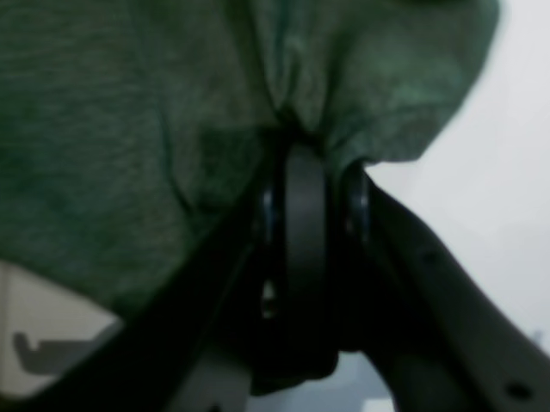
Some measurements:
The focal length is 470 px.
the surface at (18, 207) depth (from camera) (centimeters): 13.5
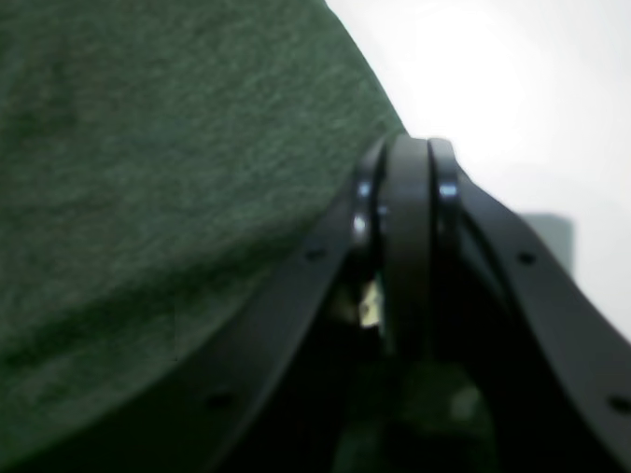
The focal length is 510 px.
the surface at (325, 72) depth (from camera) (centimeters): 13.7
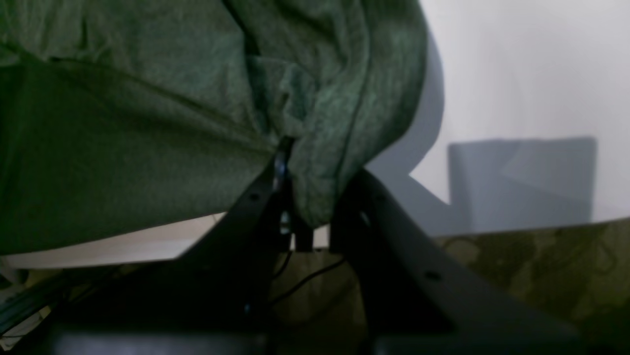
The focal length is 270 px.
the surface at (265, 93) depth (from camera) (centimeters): 12.7
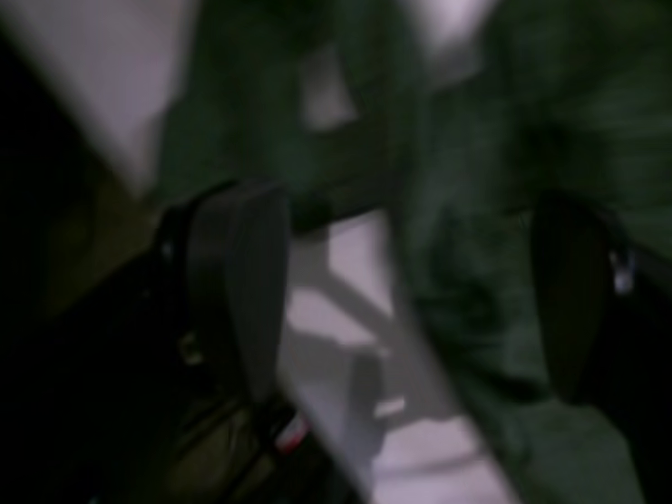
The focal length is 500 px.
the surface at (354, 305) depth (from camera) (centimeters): 20.8
